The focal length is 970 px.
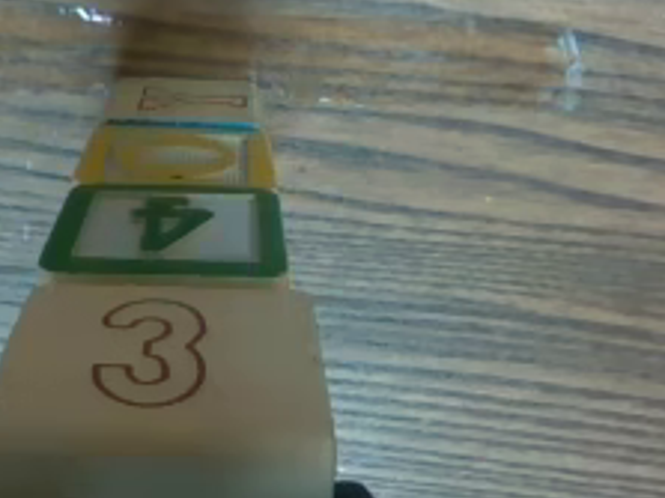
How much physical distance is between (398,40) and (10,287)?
9.8 centimetres

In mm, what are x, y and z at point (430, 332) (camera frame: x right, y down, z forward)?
(20, 18, 219)

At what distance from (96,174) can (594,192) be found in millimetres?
119

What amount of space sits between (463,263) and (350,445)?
5.1 centimetres

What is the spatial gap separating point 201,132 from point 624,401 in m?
0.13

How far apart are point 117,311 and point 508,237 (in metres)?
0.13

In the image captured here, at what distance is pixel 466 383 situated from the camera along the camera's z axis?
8.84 inches

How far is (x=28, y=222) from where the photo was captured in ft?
0.65

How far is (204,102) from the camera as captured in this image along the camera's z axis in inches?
6.61

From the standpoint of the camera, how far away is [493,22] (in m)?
0.19

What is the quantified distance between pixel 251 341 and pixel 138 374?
0.46 inches

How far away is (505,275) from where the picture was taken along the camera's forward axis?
21.5cm

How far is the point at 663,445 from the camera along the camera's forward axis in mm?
235

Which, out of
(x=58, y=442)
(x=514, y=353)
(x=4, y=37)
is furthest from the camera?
(x=514, y=353)

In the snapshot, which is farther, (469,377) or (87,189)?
(469,377)

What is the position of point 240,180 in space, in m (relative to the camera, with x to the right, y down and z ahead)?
(-0.012, -0.009, 0.127)

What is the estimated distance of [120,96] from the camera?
6.86 inches

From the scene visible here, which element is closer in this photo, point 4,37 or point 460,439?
point 4,37

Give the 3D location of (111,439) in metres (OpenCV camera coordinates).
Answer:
(-0.018, 0.016, 0.079)

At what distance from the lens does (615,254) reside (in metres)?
0.21

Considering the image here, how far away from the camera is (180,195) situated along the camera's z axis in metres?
0.12

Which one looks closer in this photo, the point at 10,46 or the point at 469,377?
the point at 10,46

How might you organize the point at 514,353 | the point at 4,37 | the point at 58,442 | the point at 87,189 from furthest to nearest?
the point at 514,353 > the point at 4,37 > the point at 87,189 > the point at 58,442
